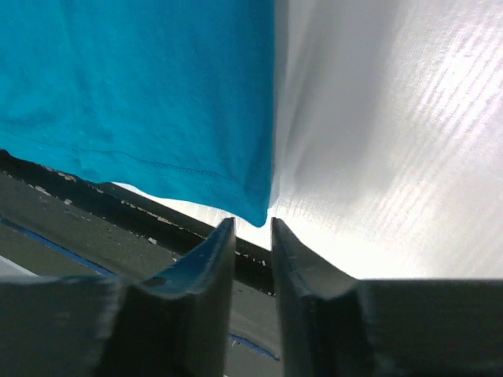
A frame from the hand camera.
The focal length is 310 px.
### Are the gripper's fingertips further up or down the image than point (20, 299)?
up

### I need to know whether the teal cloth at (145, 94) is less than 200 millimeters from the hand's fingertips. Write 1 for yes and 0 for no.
1

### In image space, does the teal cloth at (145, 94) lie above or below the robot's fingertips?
above

